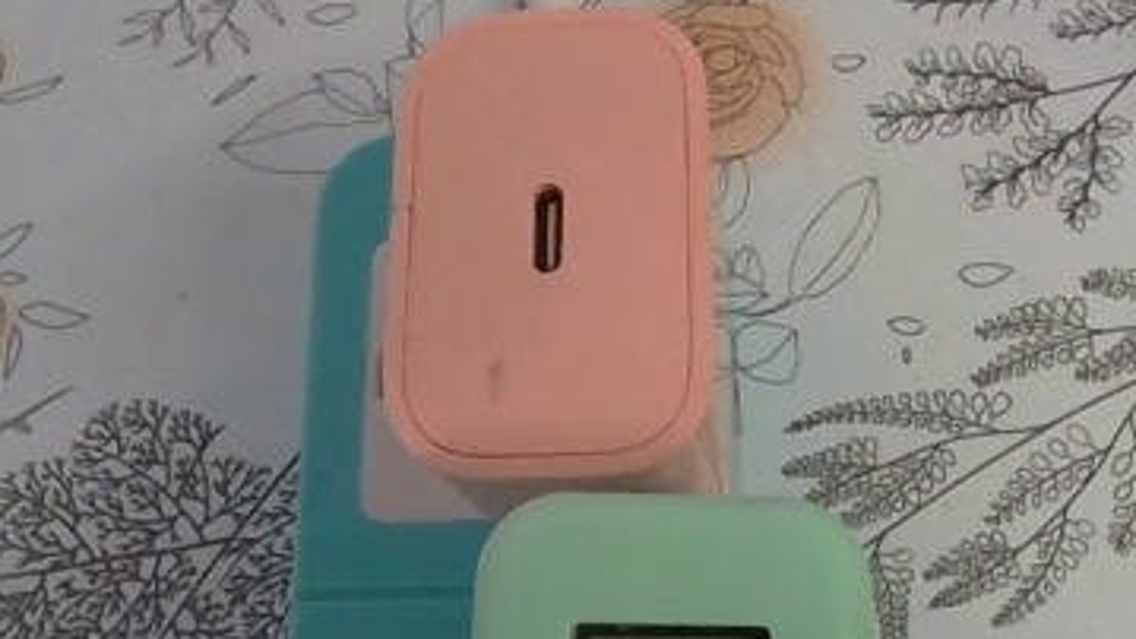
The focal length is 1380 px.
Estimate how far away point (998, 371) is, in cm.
18.2
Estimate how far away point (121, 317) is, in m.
0.197
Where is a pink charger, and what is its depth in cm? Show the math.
Position in the image: (549, 235)
Edge pixels: (390, 265), (709, 251)
Span in pixels = sqrt((709 - 390)**2 + (265 - 251)**2) = 319 px
Actual span ~ 2.7 cm
Depth = focal length * actual span / span in pixels = 1380 * 2.7 / 319 = 11.7 cm
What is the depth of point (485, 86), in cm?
12.1
